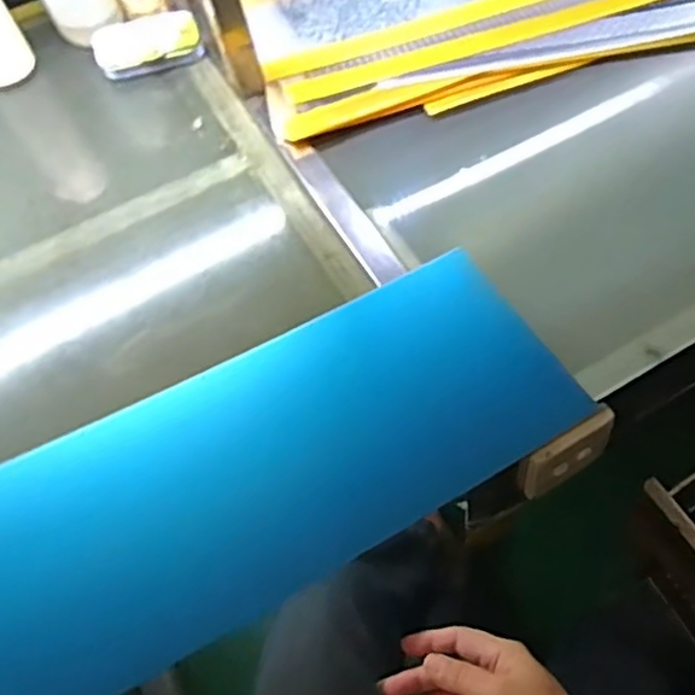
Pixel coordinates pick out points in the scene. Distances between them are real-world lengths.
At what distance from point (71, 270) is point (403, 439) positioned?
1.212 feet

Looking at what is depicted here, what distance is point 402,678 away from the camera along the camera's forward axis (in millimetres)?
489

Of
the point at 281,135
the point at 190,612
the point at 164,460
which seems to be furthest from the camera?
the point at 281,135

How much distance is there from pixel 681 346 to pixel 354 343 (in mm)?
287

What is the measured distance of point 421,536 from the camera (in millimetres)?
1002

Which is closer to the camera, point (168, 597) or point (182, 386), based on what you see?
point (168, 597)

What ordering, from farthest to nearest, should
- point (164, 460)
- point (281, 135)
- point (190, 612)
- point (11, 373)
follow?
point (11, 373) > point (281, 135) > point (164, 460) > point (190, 612)

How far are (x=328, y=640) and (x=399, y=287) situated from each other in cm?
32.9

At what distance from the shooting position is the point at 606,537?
0.854 metres

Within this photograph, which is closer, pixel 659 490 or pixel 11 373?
pixel 659 490

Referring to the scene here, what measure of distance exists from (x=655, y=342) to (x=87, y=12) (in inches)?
28.34

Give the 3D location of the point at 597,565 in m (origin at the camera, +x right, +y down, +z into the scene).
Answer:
(0.320, 0.280, 0.861)

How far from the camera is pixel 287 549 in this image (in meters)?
0.569

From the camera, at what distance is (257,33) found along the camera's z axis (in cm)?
85.6

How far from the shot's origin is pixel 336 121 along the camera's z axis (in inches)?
30.41

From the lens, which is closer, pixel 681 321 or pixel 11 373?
pixel 681 321

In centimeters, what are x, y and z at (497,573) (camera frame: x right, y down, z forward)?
(20.5, 31.0, 93.6)

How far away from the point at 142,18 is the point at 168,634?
0.670 meters

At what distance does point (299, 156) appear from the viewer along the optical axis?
0.768m

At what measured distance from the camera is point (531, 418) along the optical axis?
58.8 cm

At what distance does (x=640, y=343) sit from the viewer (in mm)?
595

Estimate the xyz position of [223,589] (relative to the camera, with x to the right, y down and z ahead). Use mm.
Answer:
(-89, 183, 549)

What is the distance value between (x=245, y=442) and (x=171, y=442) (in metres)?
0.056
